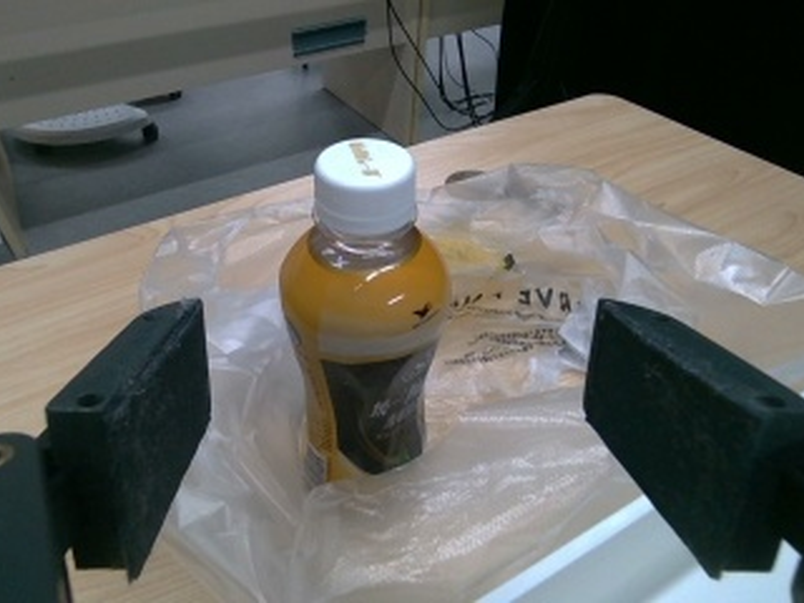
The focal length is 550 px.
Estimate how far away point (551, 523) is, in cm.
16.2
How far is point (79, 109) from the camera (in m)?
1.243
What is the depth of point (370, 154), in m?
0.161
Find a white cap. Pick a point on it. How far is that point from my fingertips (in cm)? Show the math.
Where the fingertips would meet: at (386, 338), depth ≈ 11.4 cm
White cap: at (363, 169), depth ≈ 15.6 cm
Ahead = object depth − fingertip depth = 15.6 − 11.4 = 4.2 cm
Right of the fingertips ≈ -0.3 cm
Down from the fingertips ≈ -4.5 cm
Straight-line distance = √(ahead² + right² + down²) = √(4.2² + (-0.3)² + (-4.5)²) = 6.2 cm
